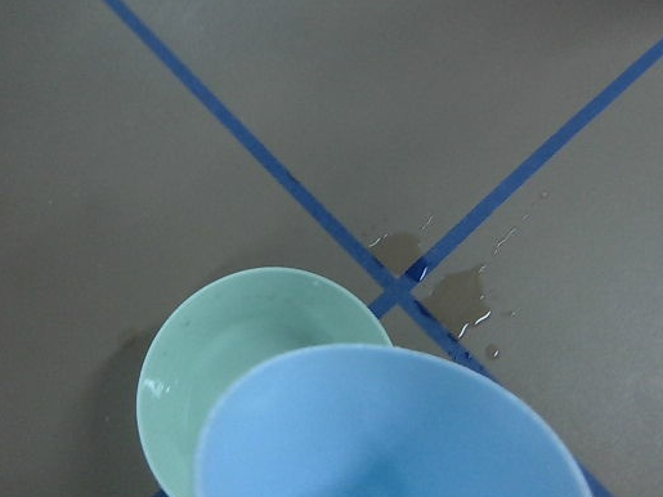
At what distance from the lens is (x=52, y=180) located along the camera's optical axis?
35.0 centimetres

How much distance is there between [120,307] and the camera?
0.32m

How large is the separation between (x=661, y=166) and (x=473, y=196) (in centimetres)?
13.4

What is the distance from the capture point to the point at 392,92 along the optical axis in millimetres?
406

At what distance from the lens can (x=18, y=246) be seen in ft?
1.08

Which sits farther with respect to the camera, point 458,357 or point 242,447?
point 458,357

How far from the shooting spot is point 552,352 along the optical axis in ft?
1.11

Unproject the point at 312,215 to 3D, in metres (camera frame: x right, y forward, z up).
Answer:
(-0.012, 0.360, 0.020)

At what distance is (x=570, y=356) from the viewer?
1.114 ft

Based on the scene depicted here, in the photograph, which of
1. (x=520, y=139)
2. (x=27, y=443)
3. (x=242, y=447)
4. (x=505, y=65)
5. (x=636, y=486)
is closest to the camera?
(x=242, y=447)

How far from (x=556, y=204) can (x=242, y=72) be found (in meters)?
0.22

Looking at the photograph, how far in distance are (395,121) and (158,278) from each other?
184 millimetres

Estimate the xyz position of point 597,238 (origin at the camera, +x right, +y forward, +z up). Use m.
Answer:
(0.164, 0.374, 0.006)

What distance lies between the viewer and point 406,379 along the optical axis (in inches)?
6.22

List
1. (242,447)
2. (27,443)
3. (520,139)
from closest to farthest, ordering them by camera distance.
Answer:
(242,447) → (27,443) → (520,139)

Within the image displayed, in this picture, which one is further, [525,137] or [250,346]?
[525,137]

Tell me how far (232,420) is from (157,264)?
21.0 cm

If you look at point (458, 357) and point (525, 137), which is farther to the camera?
point (525, 137)

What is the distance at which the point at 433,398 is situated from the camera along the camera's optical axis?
0.519 feet

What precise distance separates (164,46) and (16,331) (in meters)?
0.21

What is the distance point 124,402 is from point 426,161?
23.1cm

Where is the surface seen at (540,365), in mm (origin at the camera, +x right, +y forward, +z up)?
(115, 335, -65)

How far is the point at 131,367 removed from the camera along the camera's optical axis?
0.31 m
